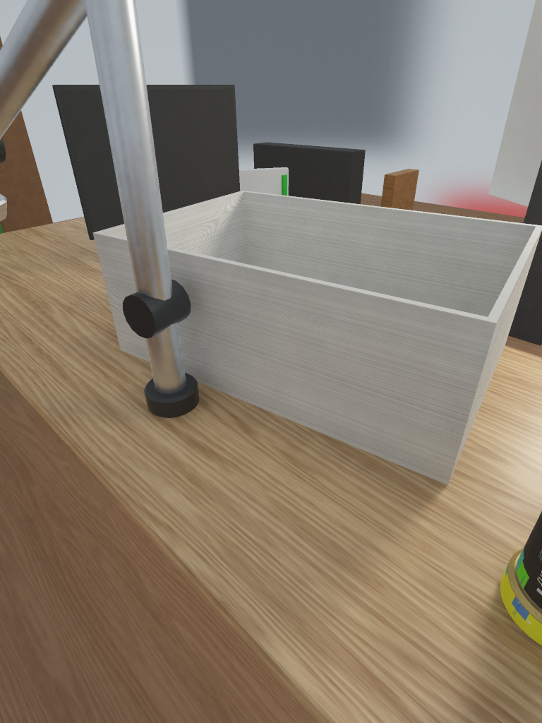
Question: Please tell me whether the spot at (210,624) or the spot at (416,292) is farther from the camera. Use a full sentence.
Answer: Of the spot at (210,624) and the spot at (416,292), the one farther from the camera is the spot at (210,624).

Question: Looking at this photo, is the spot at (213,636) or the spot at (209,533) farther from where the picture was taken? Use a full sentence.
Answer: Depth comparison of the spot at (213,636) and the spot at (209,533): the farther is the spot at (213,636).

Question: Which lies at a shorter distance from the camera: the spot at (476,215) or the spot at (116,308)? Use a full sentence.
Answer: Between the spot at (476,215) and the spot at (116,308), the lens is nearest to the spot at (116,308).

